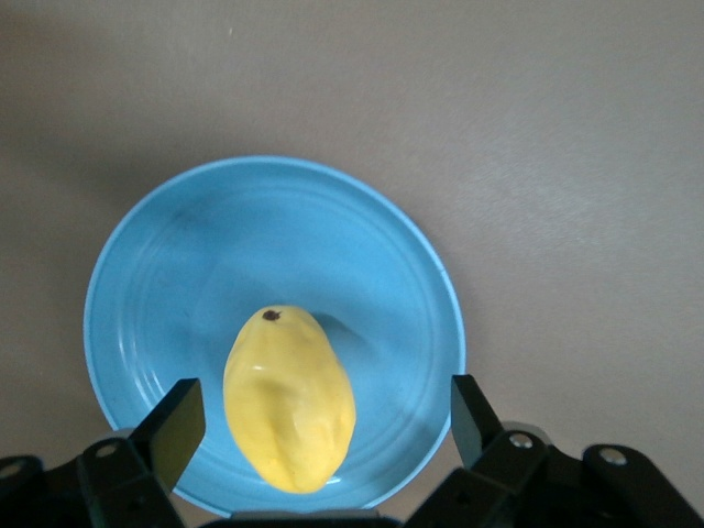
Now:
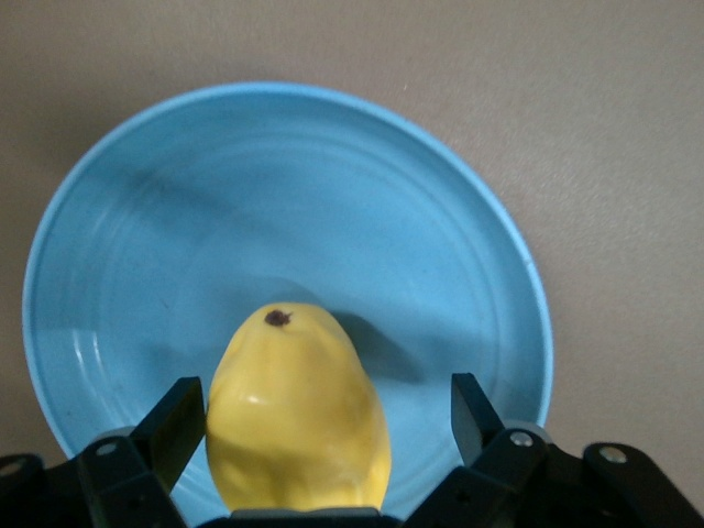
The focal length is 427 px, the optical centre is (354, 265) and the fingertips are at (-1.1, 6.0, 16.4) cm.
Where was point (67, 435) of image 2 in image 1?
[114, 412]
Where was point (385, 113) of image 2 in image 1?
[344, 176]
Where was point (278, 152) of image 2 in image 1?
[268, 199]
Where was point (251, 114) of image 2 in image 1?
[248, 176]
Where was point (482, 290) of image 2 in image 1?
[418, 293]
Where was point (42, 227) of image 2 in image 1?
[101, 258]
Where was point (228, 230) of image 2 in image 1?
[233, 255]
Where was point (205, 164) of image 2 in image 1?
[215, 209]
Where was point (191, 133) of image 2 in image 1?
[206, 189]
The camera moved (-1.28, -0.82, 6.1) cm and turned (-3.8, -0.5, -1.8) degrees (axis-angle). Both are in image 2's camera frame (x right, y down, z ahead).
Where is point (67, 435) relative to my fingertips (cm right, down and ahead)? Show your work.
Same point in image 1: (114, 412)
Lens distortion: small
Corrected for the turn = (114, 412) rotated by (3.8, 0.5, 1.8) degrees = (120, 373)
Parallax in y = 373 - 435 = -62 px
Pixels from centre = 373 - 265 = 108 px
Depth = (focal length * move down - pixels from centre * move ahead) / parallax = (427 * (-0.82) - 108 * 6.1) / (-62) = (-350.14 - 658.8) / (-62) = -1008.94 / (-62) = 16.3 cm
Right of the camera ~ -11.1 cm
Down from the camera ~ 6.6 cm
Offset = (right, down, depth) - fingertips = (-11.1, 6.6, 16.3) - (-1.1, 6.0, 16.4) = (-10.0, 0.6, -0.1) cm
If I closed now, would that point be between the fingertips? no
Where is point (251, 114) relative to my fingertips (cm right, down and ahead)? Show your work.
Same point in image 1: (248, 176)
Lens distortion: small
Corrected for the turn = (248, 176) rotated by (3.8, 0.5, 1.8) degrees = (254, 143)
Parallax in y = 143 - 114 = 29 px
Pixels from centre = 143 - 265 = -122 px
Depth = (focal length * move down - pixels from centre * move ahead) / parallax = (427 * (-0.82) - (-122) * 6.1) / 29 = (-350.14 - (-744.2)) / 29 = 394.06 / 29 = 13.6 cm
Right of the camera = (x - centre x) * depth / focal length = (251 - 354) * 13.6 / 427 = -3.3 cm
Down from the camera = (y - centre y) * depth / focal length = (114 - 265) * 13.6 / 427 = -4.8 cm
Offset = (right, down, depth) - fingertips = (-3.3, -4.8, 13.6) - (-1.1, 6.0, 16.4) = (-2.2, -10.8, -2.8) cm
If I closed now, would that point be between the fingertips? no
